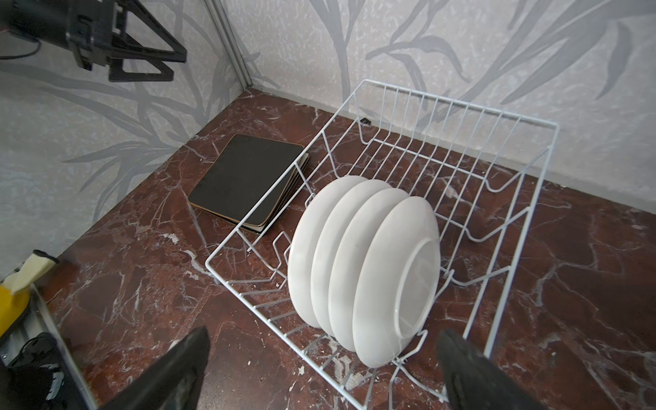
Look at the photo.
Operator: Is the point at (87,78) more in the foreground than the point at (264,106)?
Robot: yes
